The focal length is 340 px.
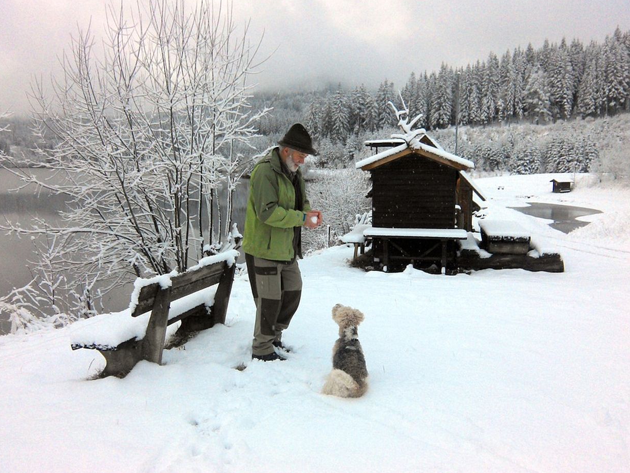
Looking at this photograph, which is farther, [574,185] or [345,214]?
[574,185]

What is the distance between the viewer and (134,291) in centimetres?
300

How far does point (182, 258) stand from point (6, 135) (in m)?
3.87

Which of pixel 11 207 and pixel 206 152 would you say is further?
pixel 11 207

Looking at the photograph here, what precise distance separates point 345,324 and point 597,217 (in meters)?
33.5

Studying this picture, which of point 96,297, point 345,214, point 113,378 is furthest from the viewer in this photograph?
point 345,214

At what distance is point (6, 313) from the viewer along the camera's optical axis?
1010 cm

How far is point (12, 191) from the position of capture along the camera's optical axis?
6683 millimetres

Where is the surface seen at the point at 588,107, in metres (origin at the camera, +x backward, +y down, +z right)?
(-75.18, -28.60, 60.60)

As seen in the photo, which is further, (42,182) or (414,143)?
(414,143)

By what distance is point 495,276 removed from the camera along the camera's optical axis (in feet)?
32.8

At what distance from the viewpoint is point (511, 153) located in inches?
2643

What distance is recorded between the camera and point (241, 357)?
3.60 meters

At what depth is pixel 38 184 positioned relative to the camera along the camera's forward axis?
6.71 m

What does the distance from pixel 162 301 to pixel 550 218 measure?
36970mm

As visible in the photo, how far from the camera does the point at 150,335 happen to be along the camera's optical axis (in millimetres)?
3226

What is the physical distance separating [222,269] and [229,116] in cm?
492

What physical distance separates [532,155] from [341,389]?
7584cm

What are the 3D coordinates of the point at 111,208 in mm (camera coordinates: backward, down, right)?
(-7543, -620, -4447)

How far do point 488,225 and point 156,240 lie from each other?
10473mm

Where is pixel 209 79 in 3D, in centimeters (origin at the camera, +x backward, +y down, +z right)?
(-712, -327, -219)

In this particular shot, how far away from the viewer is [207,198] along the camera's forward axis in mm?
7872

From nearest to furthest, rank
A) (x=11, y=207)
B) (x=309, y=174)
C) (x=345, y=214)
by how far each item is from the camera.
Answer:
(x=11, y=207) < (x=345, y=214) < (x=309, y=174)
